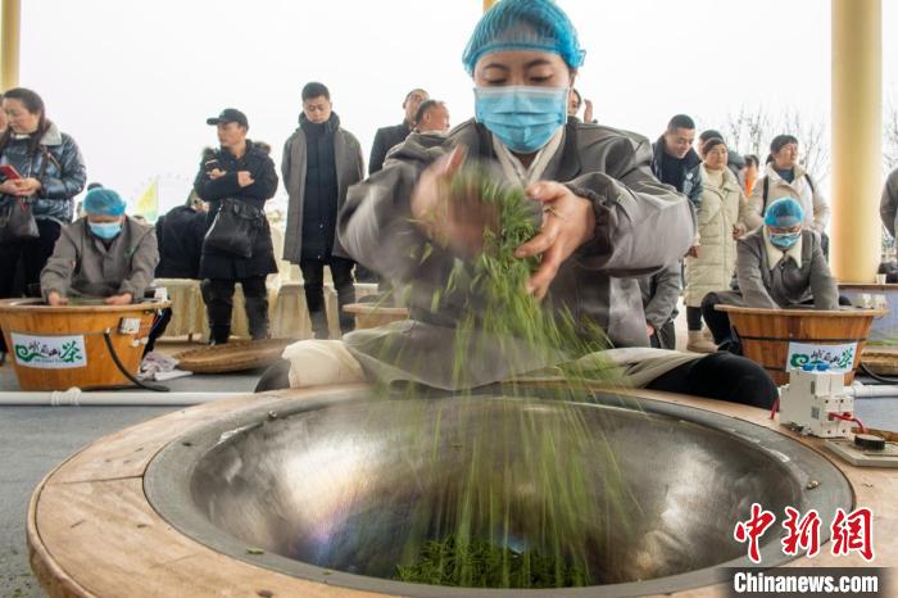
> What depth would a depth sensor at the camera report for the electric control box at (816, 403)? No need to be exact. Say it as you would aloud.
one hundred thirty-nine centimetres
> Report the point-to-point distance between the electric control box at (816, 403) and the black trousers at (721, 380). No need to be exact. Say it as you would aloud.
twenty-three centimetres
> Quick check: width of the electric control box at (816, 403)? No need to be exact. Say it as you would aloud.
nine centimetres
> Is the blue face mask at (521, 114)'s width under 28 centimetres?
yes
